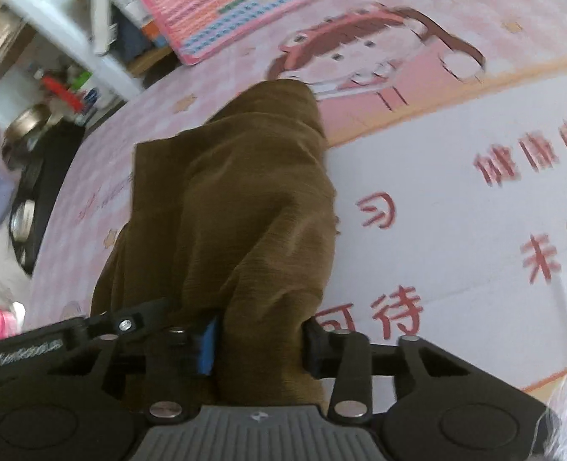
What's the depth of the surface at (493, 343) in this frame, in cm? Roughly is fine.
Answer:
Close to 12 cm.
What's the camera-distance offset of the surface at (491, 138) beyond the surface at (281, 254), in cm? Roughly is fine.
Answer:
My estimate is 5 cm.
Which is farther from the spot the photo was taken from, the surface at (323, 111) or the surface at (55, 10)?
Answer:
Probably the surface at (55, 10).
